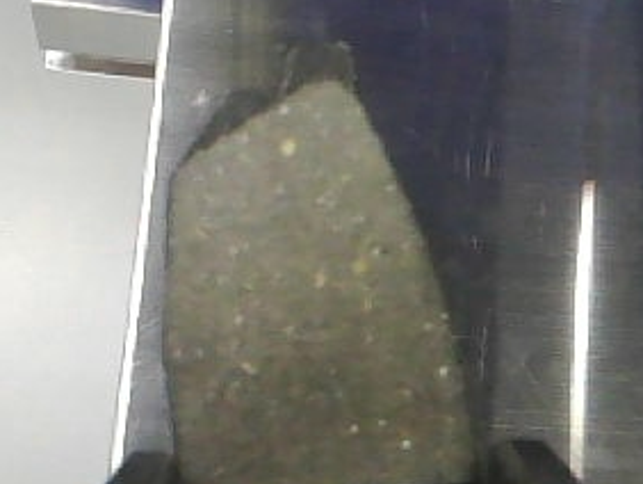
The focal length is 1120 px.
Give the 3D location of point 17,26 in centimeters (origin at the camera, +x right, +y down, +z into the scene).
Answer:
(-30.6, -21.7, 116.2)

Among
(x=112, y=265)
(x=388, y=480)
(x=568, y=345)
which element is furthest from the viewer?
(x=112, y=265)

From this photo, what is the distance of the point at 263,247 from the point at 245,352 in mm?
13

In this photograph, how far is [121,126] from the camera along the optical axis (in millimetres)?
1128

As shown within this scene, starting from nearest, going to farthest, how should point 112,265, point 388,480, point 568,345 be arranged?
point 388,480 < point 568,345 < point 112,265

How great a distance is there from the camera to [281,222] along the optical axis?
139 mm

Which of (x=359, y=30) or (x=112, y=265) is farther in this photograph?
(x=112, y=265)

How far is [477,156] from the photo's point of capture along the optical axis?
326mm

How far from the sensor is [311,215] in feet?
0.46

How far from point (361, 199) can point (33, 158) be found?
1.02m

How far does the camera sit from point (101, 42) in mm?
846

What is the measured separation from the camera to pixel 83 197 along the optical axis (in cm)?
110.6

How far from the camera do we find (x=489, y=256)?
0.32m

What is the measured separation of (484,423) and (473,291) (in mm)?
36

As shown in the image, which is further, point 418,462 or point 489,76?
point 489,76

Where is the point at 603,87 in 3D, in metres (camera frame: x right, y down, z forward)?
(0.082, -0.045, 0.333)

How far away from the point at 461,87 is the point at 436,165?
0.03 metres

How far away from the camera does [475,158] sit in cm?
32.6

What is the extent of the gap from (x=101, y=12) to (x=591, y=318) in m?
0.58

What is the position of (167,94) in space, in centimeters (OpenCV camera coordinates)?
(-4.5, -4.3, 33.4)

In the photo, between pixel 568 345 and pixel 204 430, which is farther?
pixel 568 345

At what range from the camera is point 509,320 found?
12.20 inches
